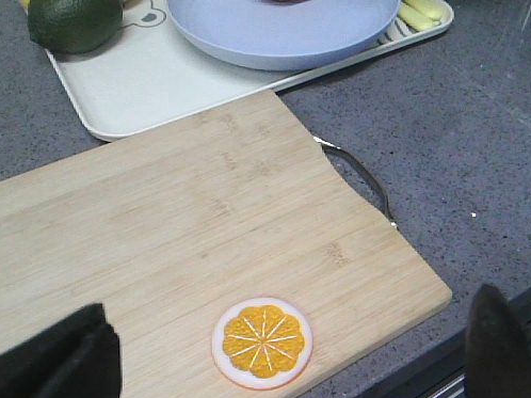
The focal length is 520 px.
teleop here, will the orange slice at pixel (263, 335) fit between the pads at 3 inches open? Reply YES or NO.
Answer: YES
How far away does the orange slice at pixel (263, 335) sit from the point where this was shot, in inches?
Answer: 12.1 inches
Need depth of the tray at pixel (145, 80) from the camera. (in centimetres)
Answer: 47.2 centimetres
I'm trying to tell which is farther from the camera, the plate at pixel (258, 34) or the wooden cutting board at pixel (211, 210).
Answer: the plate
